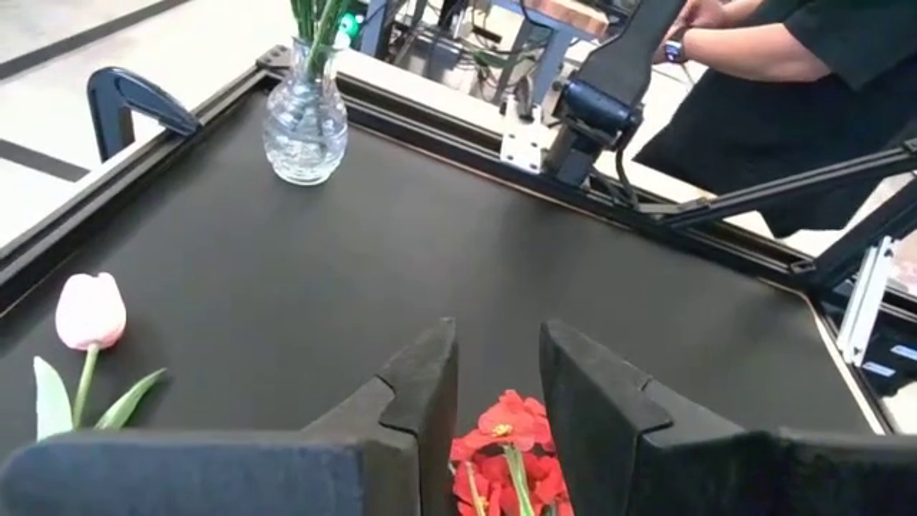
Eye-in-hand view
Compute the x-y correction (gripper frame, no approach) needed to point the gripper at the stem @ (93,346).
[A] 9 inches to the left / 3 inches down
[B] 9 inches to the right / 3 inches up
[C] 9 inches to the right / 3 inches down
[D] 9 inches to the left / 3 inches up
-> A
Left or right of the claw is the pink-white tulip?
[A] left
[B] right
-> A
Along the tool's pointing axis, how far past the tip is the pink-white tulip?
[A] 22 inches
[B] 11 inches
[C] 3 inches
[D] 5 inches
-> D
